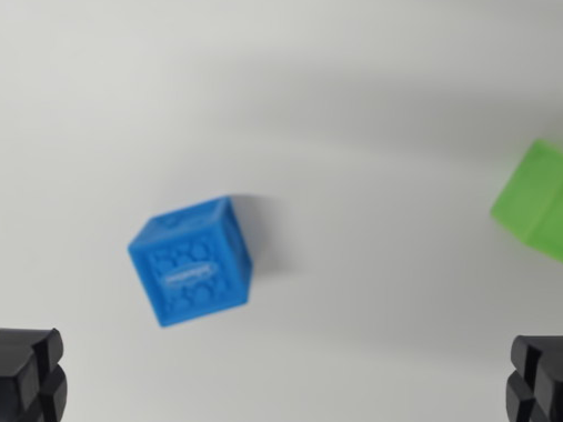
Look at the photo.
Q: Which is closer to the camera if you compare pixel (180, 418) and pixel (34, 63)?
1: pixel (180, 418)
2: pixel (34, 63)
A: 2
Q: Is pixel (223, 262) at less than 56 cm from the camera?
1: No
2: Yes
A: 2
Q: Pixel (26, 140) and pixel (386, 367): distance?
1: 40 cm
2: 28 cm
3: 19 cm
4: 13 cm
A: 2
